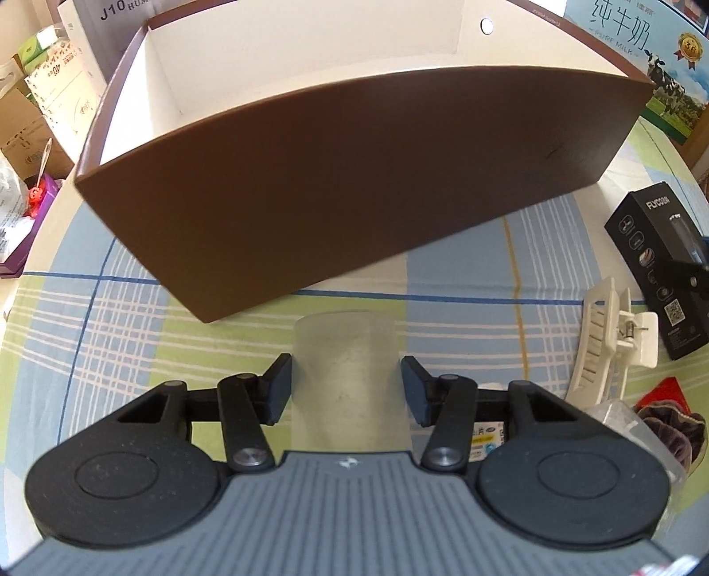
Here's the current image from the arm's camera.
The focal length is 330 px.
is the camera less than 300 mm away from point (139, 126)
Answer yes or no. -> yes
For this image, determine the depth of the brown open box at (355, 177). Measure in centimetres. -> about 12.4 cm
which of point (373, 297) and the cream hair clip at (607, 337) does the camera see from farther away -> point (373, 297)
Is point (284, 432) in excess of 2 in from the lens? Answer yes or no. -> yes
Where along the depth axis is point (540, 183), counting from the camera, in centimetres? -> about 18.9 cm
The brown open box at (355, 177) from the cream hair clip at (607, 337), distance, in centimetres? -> about 14.3 cm
